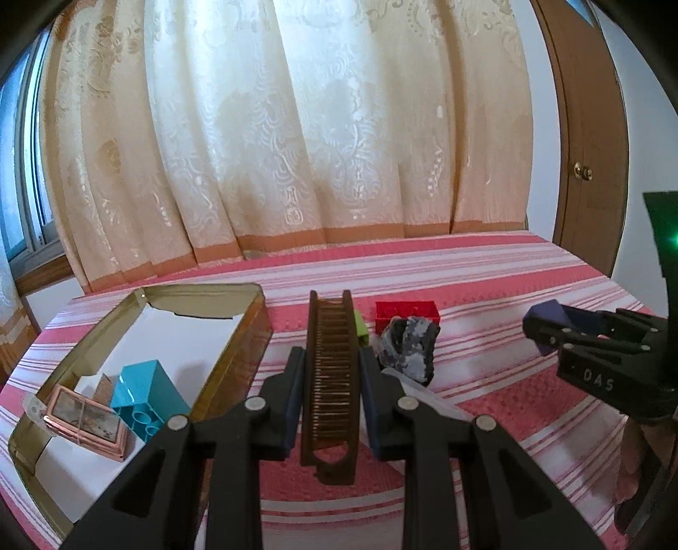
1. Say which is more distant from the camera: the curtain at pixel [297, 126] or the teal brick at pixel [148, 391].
the curtain
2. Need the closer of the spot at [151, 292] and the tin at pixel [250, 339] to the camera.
the tin at pixel [250, 339]
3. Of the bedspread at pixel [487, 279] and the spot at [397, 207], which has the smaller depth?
the bedspread at pixel [487, 279]
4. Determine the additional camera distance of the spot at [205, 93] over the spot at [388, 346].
about 0.123 metres
